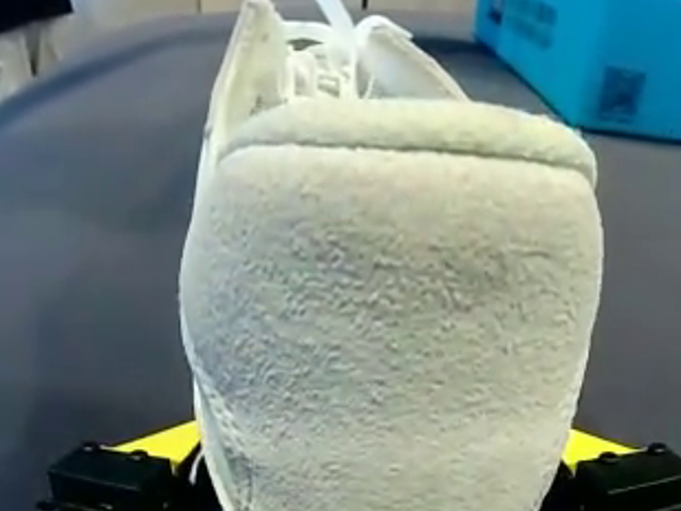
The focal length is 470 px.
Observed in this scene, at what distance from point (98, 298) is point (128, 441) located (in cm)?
7.9

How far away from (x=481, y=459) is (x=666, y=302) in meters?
0.19

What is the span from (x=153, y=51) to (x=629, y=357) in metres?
0.64

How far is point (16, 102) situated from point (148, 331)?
1.539 ft

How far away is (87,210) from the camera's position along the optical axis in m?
0.25

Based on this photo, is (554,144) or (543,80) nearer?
(554,144)

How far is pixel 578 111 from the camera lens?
0.34m

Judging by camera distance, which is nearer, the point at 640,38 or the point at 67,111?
the point at 640,38

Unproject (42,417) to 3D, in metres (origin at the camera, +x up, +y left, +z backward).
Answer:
(-0.060, 0.113, -0.141)

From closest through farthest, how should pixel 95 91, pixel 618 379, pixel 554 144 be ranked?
pixel 554 144, pixel 618 379, pixel 95 91

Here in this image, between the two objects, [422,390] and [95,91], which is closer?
[422,390]

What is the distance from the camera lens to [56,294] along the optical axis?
0.634ft

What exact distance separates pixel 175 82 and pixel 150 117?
0.10 m

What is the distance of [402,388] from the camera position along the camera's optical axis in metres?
0.06

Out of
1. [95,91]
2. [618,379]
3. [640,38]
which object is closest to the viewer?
[618,379]

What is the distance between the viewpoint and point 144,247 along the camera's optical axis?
22.1 cm

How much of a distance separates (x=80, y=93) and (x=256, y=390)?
0.51 meters

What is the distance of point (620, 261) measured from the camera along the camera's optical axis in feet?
0.69

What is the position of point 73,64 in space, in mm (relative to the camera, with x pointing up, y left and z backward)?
(273, 392, -553)

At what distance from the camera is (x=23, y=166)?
303 mm

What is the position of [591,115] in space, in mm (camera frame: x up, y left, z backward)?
(119, -210, -337)

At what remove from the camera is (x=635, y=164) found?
302 mm

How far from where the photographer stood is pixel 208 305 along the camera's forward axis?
2.46 inches
